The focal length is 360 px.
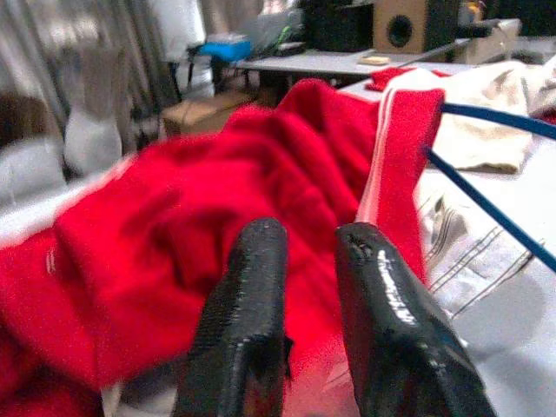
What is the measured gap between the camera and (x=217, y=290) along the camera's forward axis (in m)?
0.07

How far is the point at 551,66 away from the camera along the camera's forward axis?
632mm

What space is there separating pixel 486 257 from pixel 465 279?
0.097ft

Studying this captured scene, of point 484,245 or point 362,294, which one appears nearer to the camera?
point 362,294

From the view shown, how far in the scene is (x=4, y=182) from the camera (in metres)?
1.05

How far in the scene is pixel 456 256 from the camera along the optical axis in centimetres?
32.9

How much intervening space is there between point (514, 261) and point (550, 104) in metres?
0.49

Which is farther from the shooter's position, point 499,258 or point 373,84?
point 373,84

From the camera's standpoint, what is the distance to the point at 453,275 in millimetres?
315

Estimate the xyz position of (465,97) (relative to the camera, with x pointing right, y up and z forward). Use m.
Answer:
(0.332, 0.205, 0.621)

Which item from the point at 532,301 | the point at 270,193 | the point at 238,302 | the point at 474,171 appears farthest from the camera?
the point at 474,171

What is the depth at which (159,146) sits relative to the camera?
0.927 feet

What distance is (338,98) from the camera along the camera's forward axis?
27.7 cm

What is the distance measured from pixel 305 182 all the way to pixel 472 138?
1.524ft

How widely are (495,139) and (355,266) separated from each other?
1.984 feet

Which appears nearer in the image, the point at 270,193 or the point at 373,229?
the point at 373,229

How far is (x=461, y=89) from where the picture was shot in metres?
0.64

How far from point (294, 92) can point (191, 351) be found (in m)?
0.26

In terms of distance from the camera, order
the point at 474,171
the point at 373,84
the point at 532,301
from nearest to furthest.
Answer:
the point at 532,301 < the point at 474,171 < the point at 373,84

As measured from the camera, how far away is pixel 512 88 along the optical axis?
0.62 metres

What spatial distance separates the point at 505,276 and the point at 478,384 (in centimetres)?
29.0

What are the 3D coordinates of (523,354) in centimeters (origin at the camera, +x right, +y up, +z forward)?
(19.3, -11.2, 27.5)

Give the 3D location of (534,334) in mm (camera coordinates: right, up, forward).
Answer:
(211, -100, 288)
